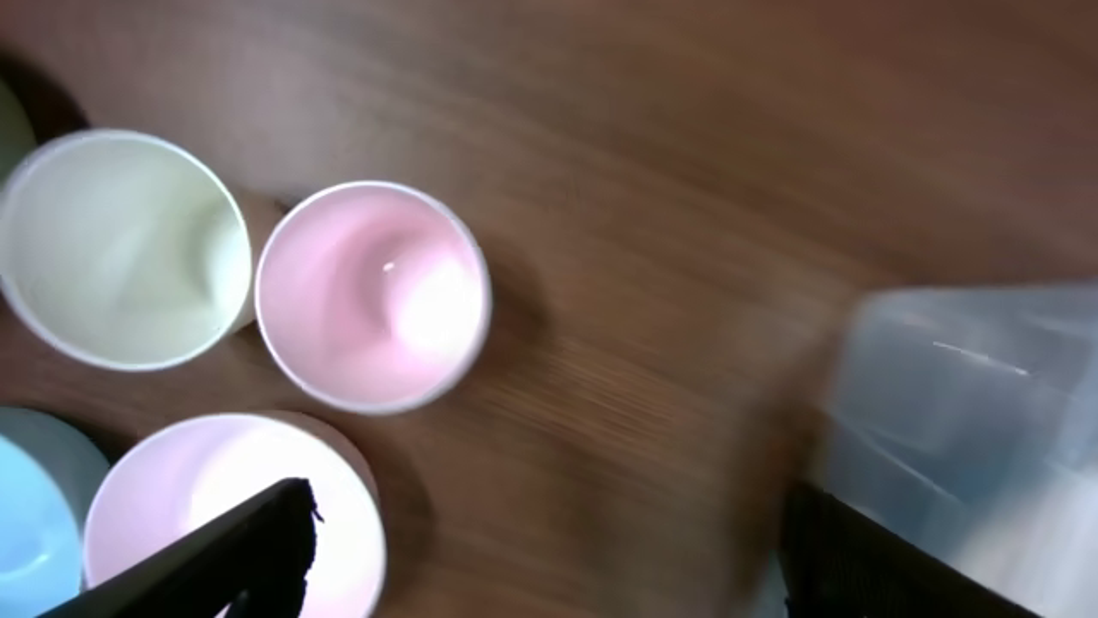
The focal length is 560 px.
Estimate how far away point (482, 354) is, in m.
0.27
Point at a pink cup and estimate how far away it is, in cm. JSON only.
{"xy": [371, 280], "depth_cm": 26.3}
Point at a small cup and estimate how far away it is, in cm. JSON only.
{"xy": [131, 239], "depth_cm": 21.9}
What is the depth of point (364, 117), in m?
0.26
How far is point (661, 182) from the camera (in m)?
0.27
